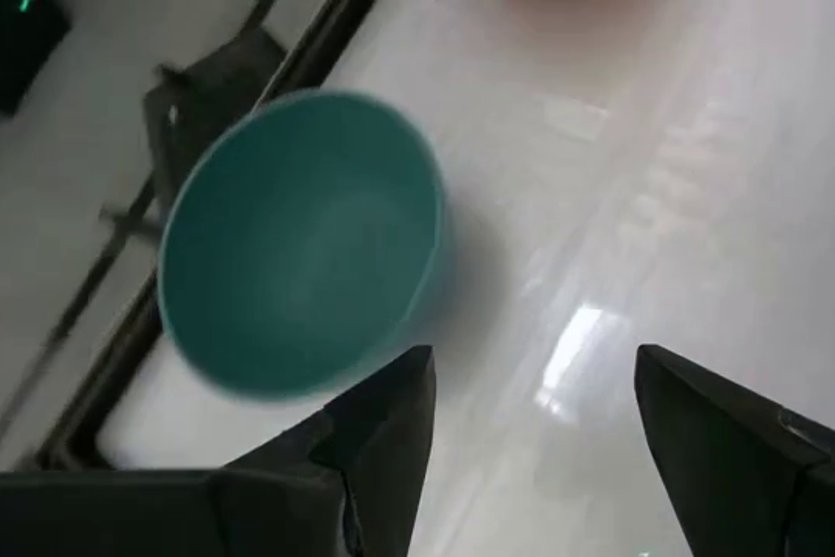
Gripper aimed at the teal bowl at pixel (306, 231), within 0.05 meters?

no

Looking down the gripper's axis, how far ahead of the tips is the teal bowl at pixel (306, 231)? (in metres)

0.189 meters

